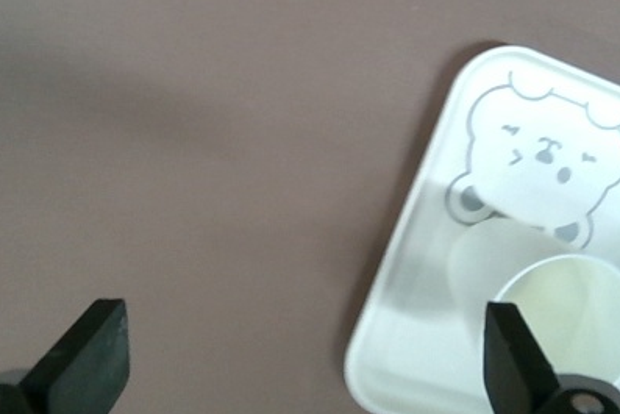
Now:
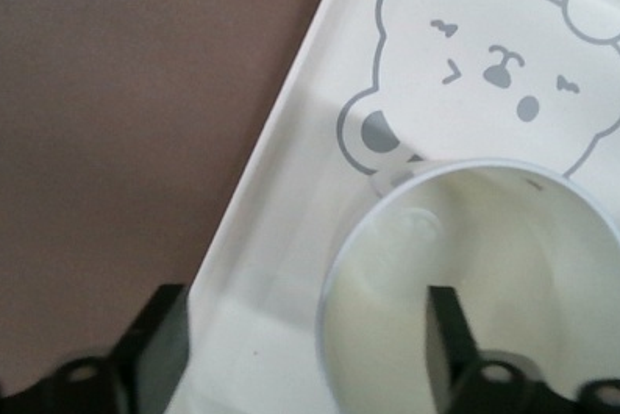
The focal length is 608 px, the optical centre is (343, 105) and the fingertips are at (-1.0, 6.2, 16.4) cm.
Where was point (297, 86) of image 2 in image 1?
[421, 176]
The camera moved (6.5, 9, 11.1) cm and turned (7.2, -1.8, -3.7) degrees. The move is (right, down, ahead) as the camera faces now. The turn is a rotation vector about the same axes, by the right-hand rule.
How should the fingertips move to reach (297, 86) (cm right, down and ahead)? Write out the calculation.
Same point in image 1: (421, 176)
Lens distortion: small
With the camera's turn undone = (421, 176) rotated by (-7.2, 1.8, 3.7) degrees = (435, 261)
Disparity in y = 261 - 86 = 175 px
Pixels from centre = 261 - 105 = 156 px
Depth = (focal length × move down - pixels from centre × move ahead) / disparity = (608 × 9 - 156 × 11.1) / 175 = (5472 - 1731.6) / 175 = 3740.4 / 175 = 21.4 cm
Right of the camera = (x - centre x) × depth / focal length = (297 - 343) × 21.4 / 608 = -1.6 cm
Down from the camera = (y - centre y) × depth / focal length = (86 - 105) × 21.4 / 608 = -0.7 cm
From the fingertips = (right, down, depth) - fingertips = (-1.6, -0.7, 21.4) - (-1.0, 6.2, 16.4) = (-0.6, -6.9, 5.0) cm
If I closed now, would that point be between the fingertips? no
